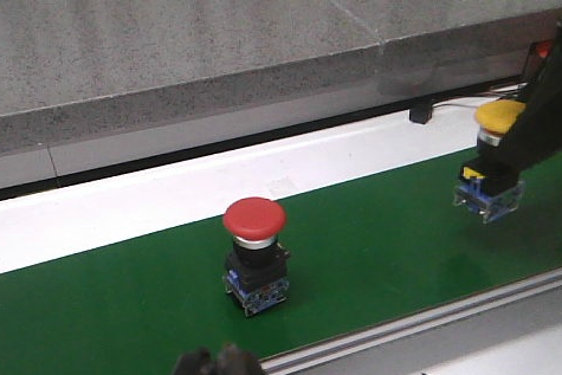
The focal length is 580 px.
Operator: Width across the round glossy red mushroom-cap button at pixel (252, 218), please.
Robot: Around 3.7 centimetres.
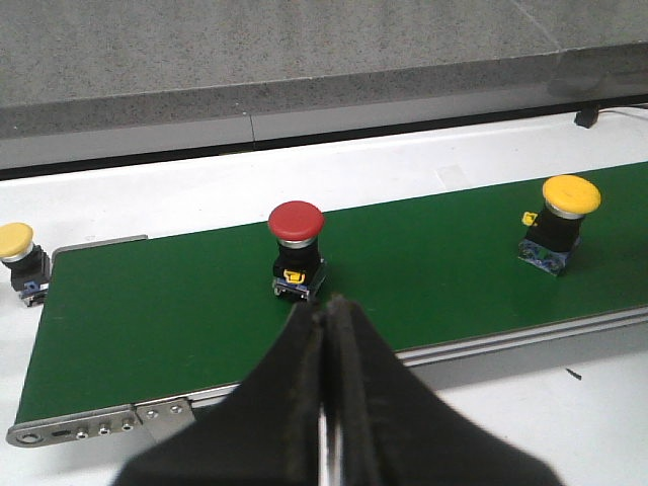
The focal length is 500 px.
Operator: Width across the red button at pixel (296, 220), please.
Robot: Around 3.7 centimetres.
